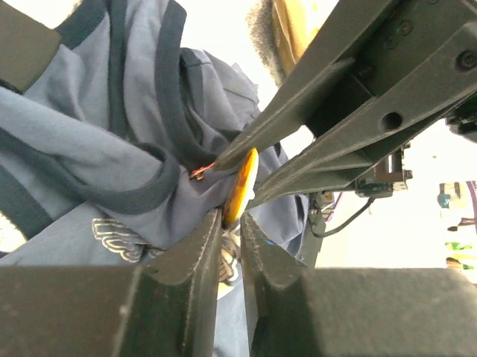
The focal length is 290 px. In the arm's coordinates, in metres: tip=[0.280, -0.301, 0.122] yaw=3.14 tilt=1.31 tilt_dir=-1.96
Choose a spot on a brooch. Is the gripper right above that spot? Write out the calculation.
Brooch: pixel (240, 186)
Going straight down, the gripper lands at: (162, 221)
Error right in the image ~ -0.012 m (measured parallel to the ground, though from here the point appears right of the landing spot)
Error up in the image ~ 0.012 m
Image right, in the arm's axes = (cos(yaw), sin(yaw)) = (cos(3.14), sin(3.14)) = (-1.000, 0.002)
Image up, in the arm's axes = (-sin(yaw), cos(yaw)) = (-0.002, -1.000)
Move = error right * image right + error up * image up = -0.012 * (-1.000, 0.002) + 0.012 * (-0.002, -1.000) = (0.012, -0.012) m
New position = tip + move = (0.280, -0.301) + (0.012, -0.012) = (0.292, -0.313) m
Length of the move = sqrt(0.012**2 + (-0.012)**2) = 0.017 m
Lined up (within 0.02 m)? 0.017 < 0.02, so yes
